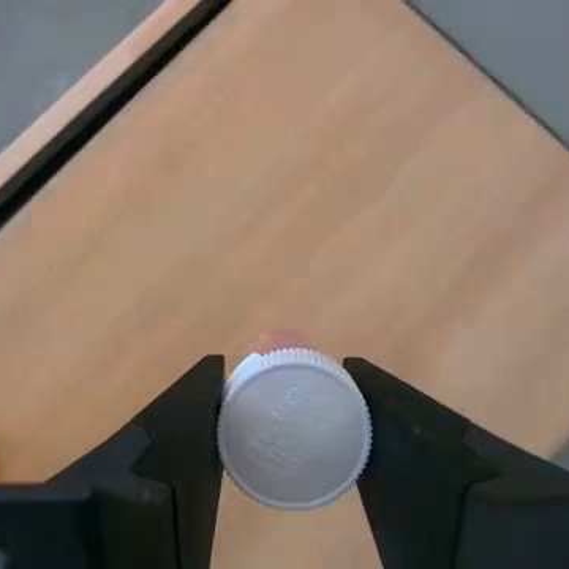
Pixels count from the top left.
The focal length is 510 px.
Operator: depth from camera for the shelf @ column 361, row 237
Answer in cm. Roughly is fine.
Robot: 18
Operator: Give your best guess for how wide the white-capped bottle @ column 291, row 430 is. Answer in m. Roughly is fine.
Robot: 0.03
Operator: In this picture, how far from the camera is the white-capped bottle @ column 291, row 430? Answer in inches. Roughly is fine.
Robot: 3
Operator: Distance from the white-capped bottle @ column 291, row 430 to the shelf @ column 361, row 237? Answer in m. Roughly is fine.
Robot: 0.11
